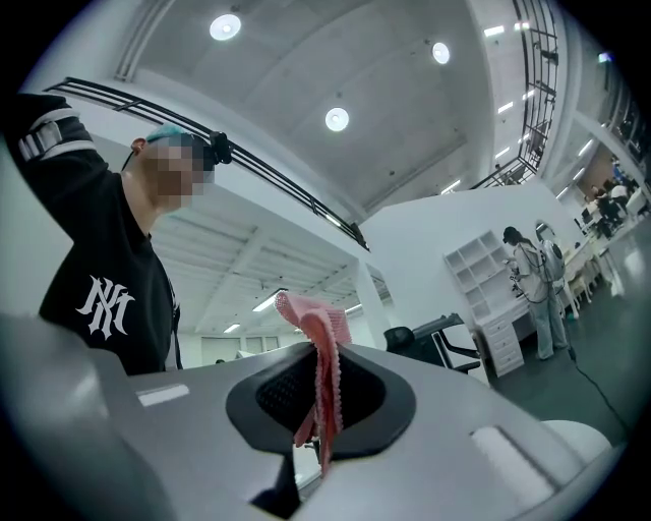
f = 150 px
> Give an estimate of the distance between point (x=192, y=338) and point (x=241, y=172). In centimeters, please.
575.0 centimeters.
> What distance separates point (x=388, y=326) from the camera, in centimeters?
209.7 centimeters.
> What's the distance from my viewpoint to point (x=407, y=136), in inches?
163.8 inches.
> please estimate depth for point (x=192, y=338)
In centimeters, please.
405.0 centimeters.
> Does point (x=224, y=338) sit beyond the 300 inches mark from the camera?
No.
